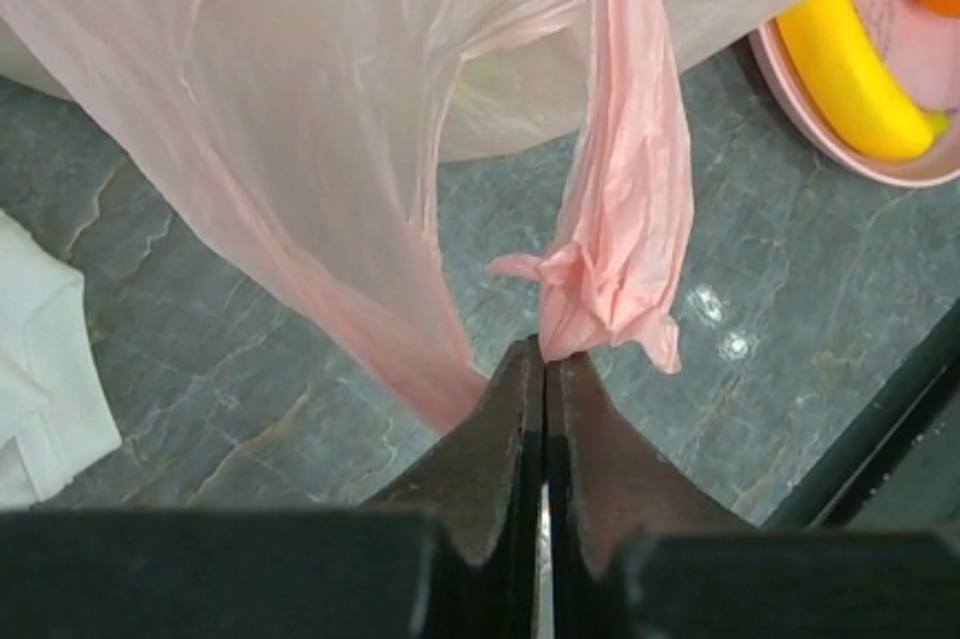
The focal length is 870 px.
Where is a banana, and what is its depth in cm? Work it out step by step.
Position in the image: (861, 100)
Opposite edges: (820, 109), (881, 61)
Size in pixels = √((881 - 820)² + (109 - 61)²) = 78 px
Physical size ≈ 3.7 cm
Depth = focal length × physical size / size in pixels = 870 × 3.7 / 78 = 41.3 cm
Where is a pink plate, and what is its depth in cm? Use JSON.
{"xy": [954, 67], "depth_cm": 49.7}
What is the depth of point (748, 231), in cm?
42.6
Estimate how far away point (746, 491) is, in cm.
41.0
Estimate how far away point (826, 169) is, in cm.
45.6
